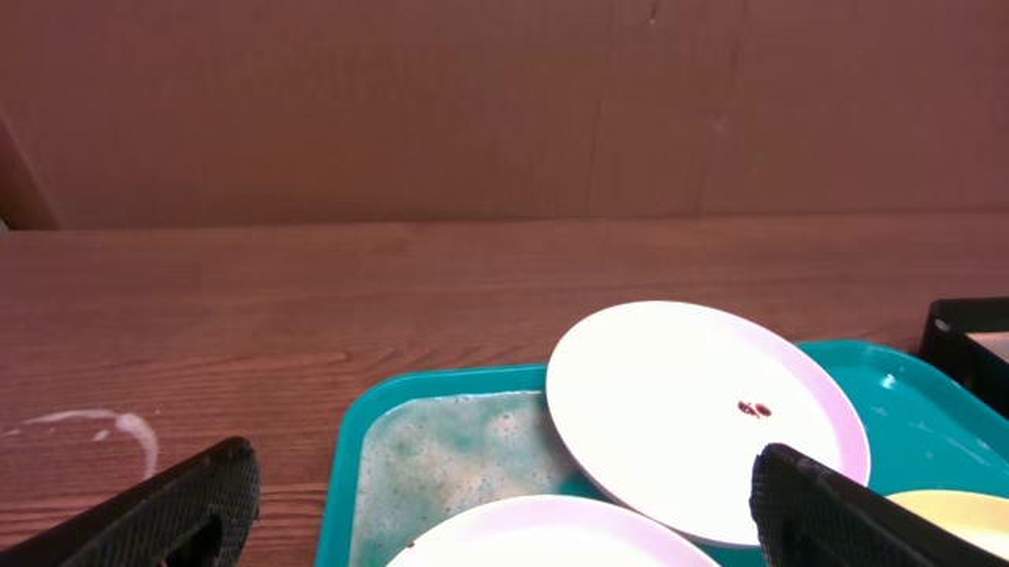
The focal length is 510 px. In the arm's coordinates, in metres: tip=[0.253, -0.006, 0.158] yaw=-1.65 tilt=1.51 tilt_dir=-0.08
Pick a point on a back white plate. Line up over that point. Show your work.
Back white plate: pixel (705, 413)
Where the gripper would land: below the image
Gap right in the image ≈ 0.134 m
Gap up in the image ≈ 0.184 m
Image right, in the arm's axes = (cos(yaw), sin(yaw)) = (cos(-1.65), sin(-1.65)) = (-0.079, -0.997)
Image up, in the arm's axes = (-sin(yaw), cos(yaw)) = (0.997, -0.079)
Move = gap right × image right + gap up × image up = 0.134 × (-0.079, -0.997) + 0.184 × (0.997, -0.079) = (0.173, -0.148) m
Goal = tip + move = (0.253, -0.006) + (0.173, -0.148) = (0.426, -0.154) m
Length of the move = √(0.173² + (-0.148)²) = 0.228 m
Already lined up (within 0.02 m)? 0.228 ≥ 0.02, so no
